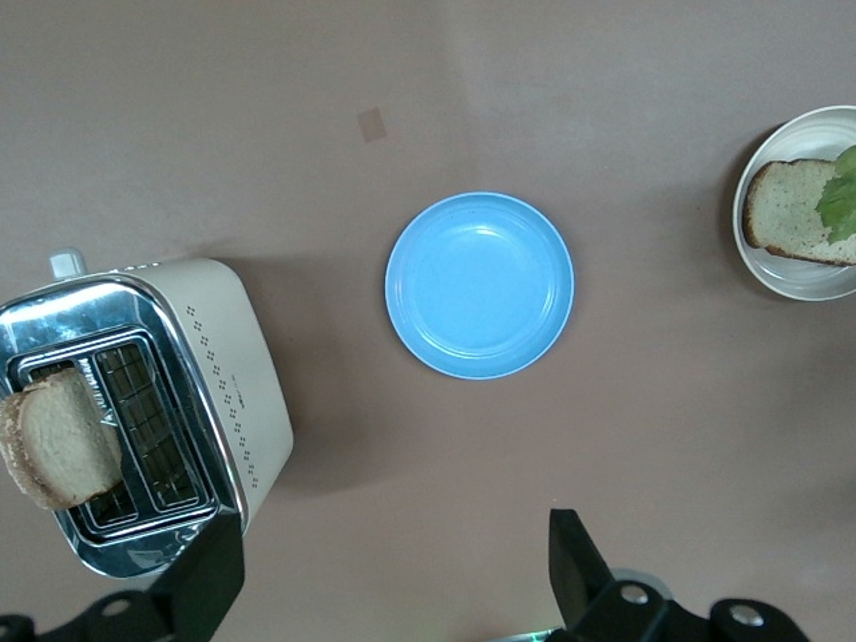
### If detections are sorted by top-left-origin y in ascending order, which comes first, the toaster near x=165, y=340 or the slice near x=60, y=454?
the toaster

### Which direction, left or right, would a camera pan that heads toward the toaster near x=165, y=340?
left

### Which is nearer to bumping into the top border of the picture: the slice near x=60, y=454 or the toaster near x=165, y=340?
the toaster

